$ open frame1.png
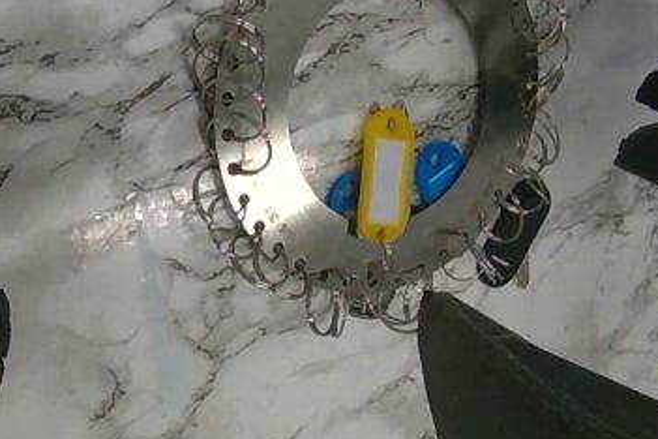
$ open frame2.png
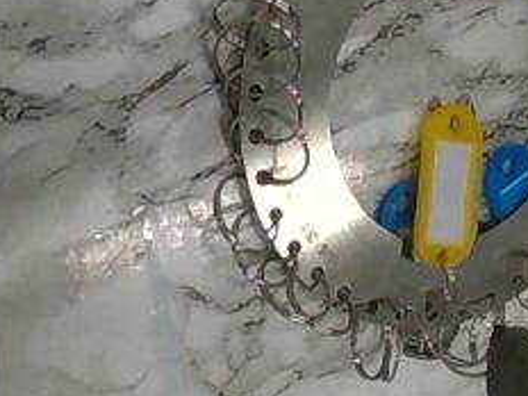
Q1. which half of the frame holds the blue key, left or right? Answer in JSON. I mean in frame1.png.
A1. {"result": "right"}

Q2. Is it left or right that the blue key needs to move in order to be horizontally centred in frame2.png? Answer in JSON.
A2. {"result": "left"}

